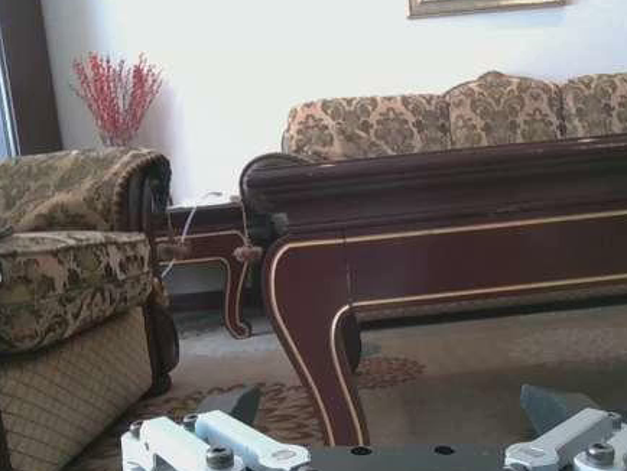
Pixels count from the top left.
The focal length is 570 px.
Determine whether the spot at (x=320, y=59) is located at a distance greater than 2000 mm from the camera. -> yes
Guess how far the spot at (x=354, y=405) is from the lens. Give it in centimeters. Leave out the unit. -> 80.5
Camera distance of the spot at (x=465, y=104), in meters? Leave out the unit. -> 2.584
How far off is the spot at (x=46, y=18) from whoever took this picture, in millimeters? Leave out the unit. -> 2948
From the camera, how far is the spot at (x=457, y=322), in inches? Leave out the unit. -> 78.3
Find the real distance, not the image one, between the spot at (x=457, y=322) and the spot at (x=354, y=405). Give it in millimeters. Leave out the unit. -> 1269
